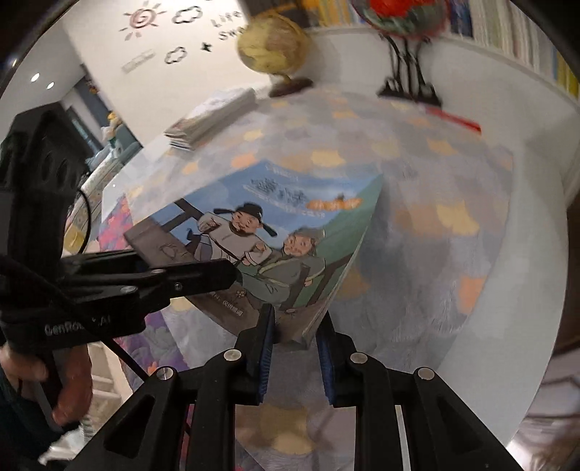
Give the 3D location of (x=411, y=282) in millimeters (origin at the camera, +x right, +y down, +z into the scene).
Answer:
(99, 23, 166)

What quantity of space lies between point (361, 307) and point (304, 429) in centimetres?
10.7

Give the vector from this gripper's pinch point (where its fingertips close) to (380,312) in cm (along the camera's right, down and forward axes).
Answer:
(6.8, 0.9, 3.2)

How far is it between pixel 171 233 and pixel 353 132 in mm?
300

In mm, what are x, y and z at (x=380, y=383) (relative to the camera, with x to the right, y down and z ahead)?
(29, 42, 60)

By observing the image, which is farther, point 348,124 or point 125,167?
point 125,167

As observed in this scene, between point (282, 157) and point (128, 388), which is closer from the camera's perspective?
point (128, 388)

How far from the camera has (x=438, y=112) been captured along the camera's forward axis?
30.0 centimetres

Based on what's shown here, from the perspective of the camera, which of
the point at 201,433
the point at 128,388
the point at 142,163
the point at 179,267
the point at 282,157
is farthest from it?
the point at 142,163

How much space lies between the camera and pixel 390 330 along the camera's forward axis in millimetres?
151

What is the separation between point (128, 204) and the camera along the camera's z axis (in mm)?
409

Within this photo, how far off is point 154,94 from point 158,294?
177.3cm

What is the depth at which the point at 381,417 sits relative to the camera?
1.79 inches

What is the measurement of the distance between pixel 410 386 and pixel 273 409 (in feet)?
0.400

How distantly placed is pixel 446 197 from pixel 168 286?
264mm

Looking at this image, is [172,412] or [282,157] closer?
[172,412]

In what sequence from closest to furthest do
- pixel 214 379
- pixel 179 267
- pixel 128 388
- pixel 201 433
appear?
pixel 201 433, pixel 214 379, pixel 179 267, pixel 128 388

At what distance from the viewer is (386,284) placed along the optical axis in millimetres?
171

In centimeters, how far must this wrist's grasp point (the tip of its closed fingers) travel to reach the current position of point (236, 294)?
3.7

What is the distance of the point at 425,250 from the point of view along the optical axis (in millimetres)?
176

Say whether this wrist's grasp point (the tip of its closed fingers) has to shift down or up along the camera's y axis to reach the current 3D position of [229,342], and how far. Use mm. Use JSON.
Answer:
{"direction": "down", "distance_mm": 42}

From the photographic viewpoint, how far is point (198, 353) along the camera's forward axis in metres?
0.184

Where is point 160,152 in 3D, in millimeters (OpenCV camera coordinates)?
(-385, -296, 519)

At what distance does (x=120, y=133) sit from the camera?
120.8 cm

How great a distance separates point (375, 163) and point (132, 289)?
0.918 feet

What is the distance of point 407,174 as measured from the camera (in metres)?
0.230

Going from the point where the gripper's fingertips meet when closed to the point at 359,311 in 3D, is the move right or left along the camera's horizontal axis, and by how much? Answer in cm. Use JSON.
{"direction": "right", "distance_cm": 5.2}
